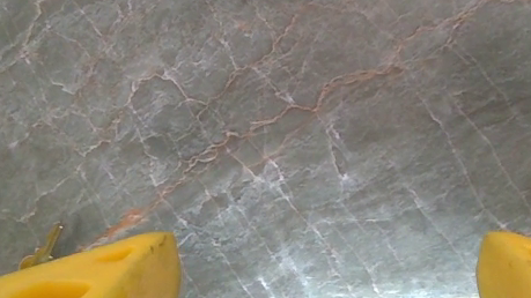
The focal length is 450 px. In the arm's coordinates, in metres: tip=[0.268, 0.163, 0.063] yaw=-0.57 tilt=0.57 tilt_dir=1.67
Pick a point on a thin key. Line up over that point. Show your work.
Thin key: at (42, 251)
Going straight down, the gripper lands at: (386, 194)
Offset right in the image ≈ -0.145 m
Offset up in the image ≈ -0.036 m
Image right, in the arm's axes = (cos(yaw), sin(yaw)) = (cos(-0.57), sin(-0.57)) = (0.842, -0.540)
Image up, in the arm's axes = (-sin(yaw), cos(yaw)) = (0.540, 0.842)
Move = offset right * image right + offset up * image up = -0.145 * (0.842, -0.540) + (-0.036) * (0.540, 0.842) = (-0.142, 0.048) m
New position = tip + move = (0.268, 0.163) + (-0.142, 0.048) = (0.126, 0.211) m
Distance to move = sqrt((-0.142)^2 + 0.048^2) = 0.150 m
Already lined up (within 0.02 m)? 0.150 >= 0.02, so no
